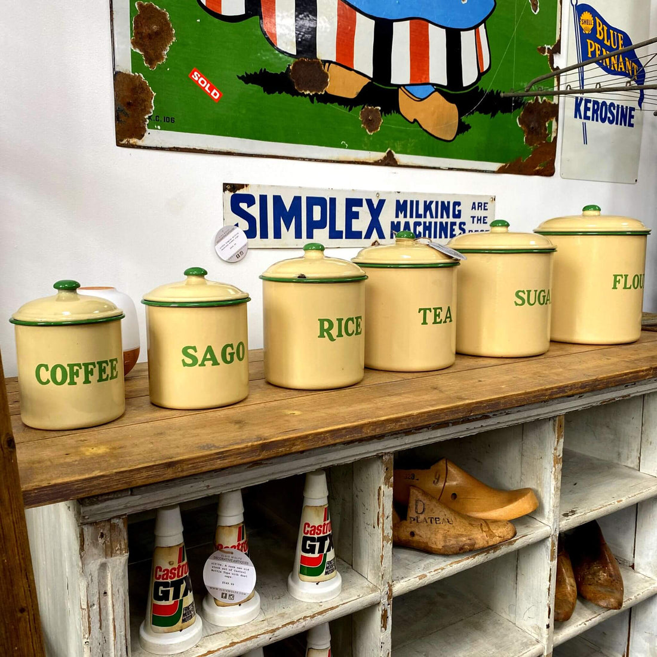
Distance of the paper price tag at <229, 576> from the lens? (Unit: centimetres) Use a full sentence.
By my estimate, the paper price tag at <229, 576> is 116.3 centimetres from the camera.
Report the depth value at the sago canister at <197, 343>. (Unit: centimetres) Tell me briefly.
The sago canister at <197, 343> sits 117.1 centimetres from the camera.
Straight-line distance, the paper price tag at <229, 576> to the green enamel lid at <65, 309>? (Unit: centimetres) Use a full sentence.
The distance separating the paper price tag at <229, 576> and the green enamel lid at <65, 309> is roughly 38.7 centimetres.
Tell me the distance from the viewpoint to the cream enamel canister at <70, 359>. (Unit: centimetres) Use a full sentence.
The cream enamel canister at <70, 359> sits 109.6 centimetres from the camera.
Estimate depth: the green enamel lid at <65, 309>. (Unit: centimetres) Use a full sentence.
The photo places the green enamel lid at <65, 309> at a depth of 109.6 centimetres.
